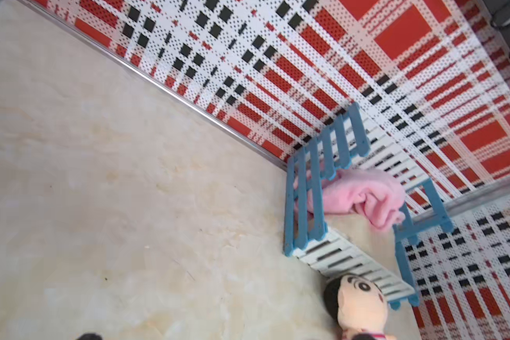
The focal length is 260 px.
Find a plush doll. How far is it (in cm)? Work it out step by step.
Pixel: (355, 302)
Edge pixels: (336, 320), (386, 303)
Span in pixels = sqrt((386 - 336)^2 + (320 - 303)^2) = 53 px
Actual span: about 9.4 cm
Depth = focal length * actual span / span in pixels = 260 * 9.4 / 53 = 46.1 cm
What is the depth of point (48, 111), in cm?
38.3
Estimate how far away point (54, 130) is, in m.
0.374
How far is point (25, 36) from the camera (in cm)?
42.2
